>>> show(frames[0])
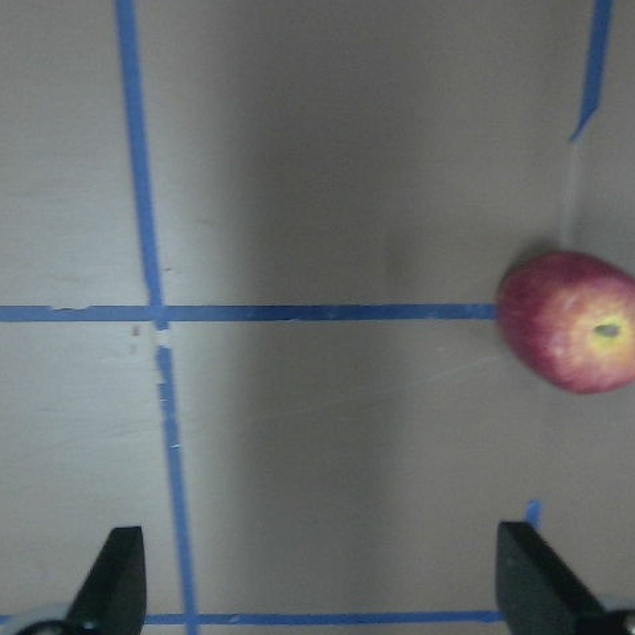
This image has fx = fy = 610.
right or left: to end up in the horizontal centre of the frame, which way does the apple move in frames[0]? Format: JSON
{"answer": "left"}
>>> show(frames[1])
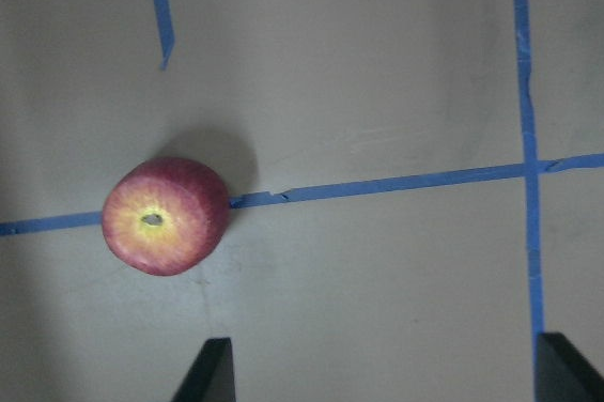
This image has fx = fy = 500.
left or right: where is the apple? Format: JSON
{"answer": "left"}
